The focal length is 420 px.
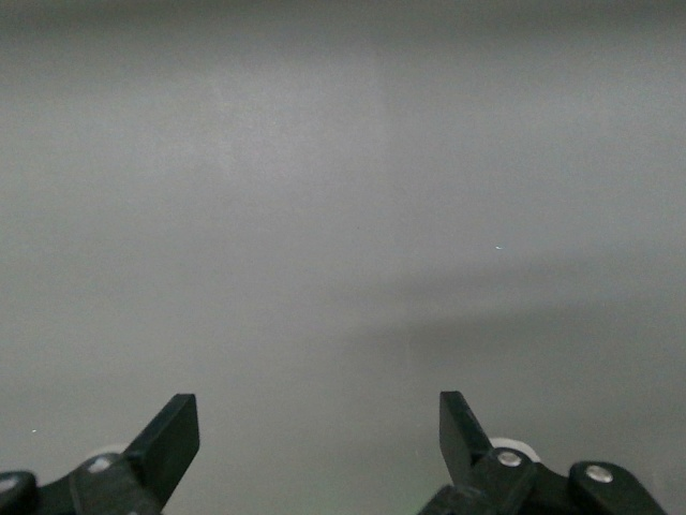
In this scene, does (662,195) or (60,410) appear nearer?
(662,195)

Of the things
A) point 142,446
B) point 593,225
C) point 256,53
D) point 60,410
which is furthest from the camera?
point 60,410

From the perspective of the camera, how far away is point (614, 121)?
533mm

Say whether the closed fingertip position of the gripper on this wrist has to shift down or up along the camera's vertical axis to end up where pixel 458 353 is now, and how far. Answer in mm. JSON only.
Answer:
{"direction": "down", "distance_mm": 67}

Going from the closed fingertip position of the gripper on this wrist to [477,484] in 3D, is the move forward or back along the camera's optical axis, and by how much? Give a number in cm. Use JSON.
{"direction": "back", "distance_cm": 6.8}

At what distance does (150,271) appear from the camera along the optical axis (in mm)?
569

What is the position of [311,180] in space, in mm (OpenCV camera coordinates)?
(-46, -107, 547)

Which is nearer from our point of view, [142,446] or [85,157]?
[142,446]

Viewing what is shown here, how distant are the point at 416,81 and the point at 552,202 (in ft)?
0.79

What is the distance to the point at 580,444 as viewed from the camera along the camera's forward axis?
2.010 ft

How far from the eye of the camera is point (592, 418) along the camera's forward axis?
1.987 feet

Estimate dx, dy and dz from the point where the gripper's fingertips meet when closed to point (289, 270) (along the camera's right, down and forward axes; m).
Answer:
(-0.067, -0.050, 0.405)

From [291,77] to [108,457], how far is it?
0.51 metres

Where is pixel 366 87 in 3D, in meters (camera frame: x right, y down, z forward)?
(0.025, -0.222, 0.527)

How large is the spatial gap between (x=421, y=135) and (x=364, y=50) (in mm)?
127

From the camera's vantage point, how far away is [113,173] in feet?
1.79

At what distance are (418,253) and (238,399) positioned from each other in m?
0.33

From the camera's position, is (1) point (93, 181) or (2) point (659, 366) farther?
(2) point (659, 366)

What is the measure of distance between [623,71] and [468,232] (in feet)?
0.91

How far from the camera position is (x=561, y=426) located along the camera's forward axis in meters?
0.61

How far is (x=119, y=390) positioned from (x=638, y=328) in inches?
29.48

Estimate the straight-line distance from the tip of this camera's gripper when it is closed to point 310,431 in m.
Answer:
0.49

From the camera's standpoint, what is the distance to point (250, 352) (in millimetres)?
589

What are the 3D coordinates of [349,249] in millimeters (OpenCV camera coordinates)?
(5, -17, 563)

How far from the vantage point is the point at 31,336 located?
23.08 inches

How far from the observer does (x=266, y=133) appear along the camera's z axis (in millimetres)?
537

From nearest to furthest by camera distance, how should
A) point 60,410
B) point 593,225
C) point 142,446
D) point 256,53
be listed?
point 142,446 < point 256,53 < point 593,225 < point 60,410
